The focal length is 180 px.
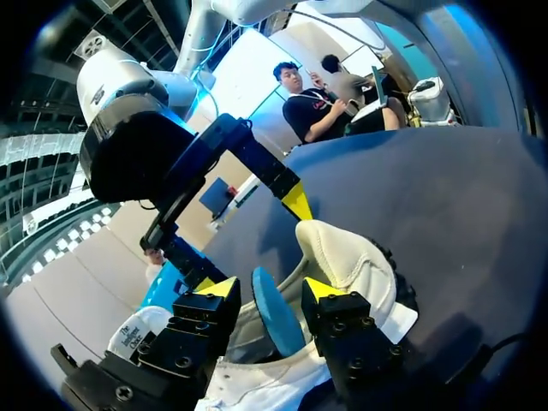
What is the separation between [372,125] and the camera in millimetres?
862

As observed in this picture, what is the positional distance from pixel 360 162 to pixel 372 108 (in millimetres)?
857

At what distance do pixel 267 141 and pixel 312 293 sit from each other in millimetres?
2077

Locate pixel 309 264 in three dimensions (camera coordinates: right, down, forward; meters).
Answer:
(0.028, 0.041, 0.131)

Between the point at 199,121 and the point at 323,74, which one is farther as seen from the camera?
the point at 199,121

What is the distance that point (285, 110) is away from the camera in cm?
119.4

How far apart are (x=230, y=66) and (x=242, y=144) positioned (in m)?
1.947

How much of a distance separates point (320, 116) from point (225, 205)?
1.196 meters

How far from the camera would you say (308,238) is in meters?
0.102

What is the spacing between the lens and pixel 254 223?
0.589m

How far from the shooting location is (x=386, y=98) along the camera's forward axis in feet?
2.713

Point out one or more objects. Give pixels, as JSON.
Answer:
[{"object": "blue insole", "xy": [275, 312]}]

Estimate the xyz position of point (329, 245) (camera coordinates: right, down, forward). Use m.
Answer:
(0.030, 0.019, 0.093)

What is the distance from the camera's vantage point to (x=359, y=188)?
11.44 inches

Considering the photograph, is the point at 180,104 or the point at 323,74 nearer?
the point at 180,104

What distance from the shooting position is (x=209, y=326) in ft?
0.218

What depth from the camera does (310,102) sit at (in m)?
1.131

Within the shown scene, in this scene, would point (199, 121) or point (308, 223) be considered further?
point (199, 121)
